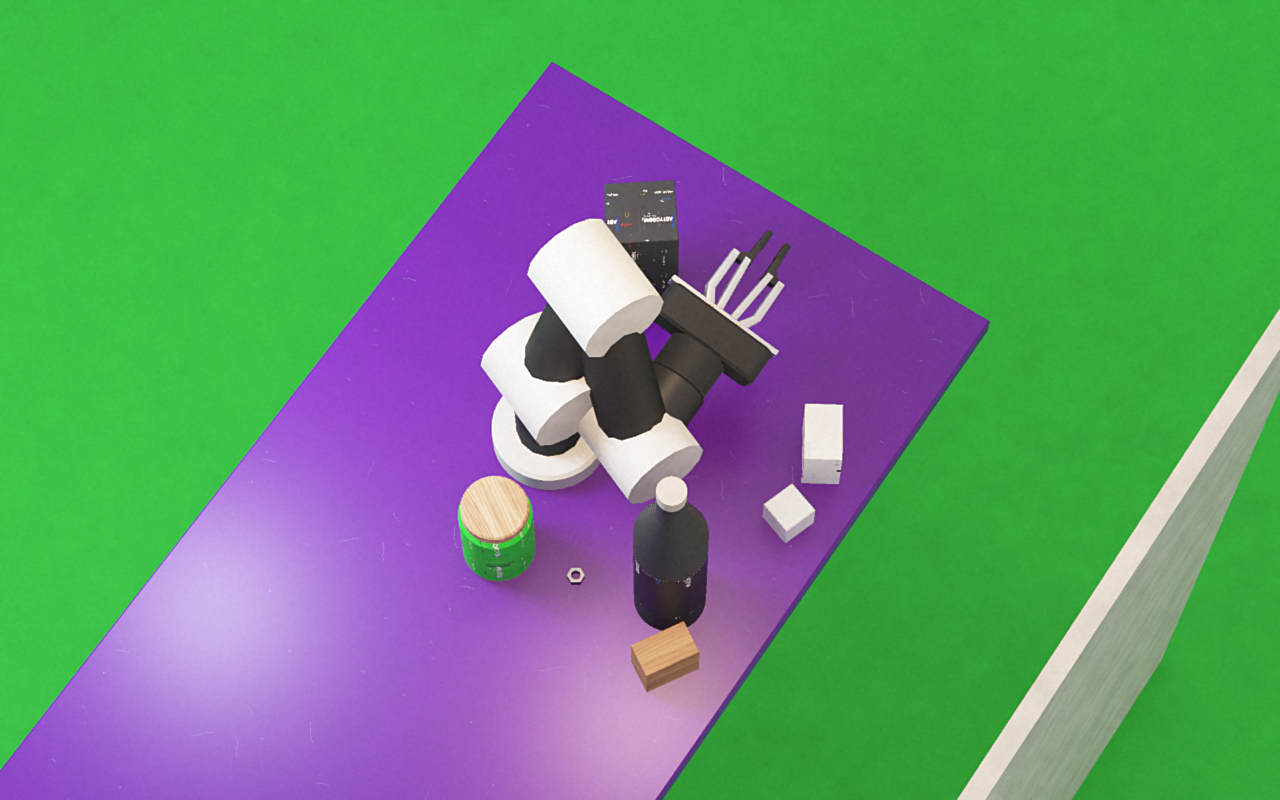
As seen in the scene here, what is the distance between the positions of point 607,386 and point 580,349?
50 mm

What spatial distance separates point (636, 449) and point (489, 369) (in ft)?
0.568

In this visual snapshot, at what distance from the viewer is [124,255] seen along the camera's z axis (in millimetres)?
4358

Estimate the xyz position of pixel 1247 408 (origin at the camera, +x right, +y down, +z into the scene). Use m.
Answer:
(0.570, 0.008, 3.106)

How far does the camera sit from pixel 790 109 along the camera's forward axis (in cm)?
444.2

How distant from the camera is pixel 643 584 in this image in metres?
3.363

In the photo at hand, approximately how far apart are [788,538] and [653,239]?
350 millimetres

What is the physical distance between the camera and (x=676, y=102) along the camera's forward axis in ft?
14.590

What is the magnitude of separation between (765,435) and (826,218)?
0.881 metres

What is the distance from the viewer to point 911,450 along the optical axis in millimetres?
4245

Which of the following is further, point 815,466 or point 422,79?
point 422,79

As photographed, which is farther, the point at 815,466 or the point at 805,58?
the point at 805,58

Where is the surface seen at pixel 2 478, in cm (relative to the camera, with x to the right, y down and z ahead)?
(-81.6, 10.0, 423.3)

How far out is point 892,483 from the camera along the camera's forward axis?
13.869 feet

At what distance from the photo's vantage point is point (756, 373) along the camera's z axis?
343.7 cm

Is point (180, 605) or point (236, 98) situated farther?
point (236, 98)

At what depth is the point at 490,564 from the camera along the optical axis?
135.15 inches
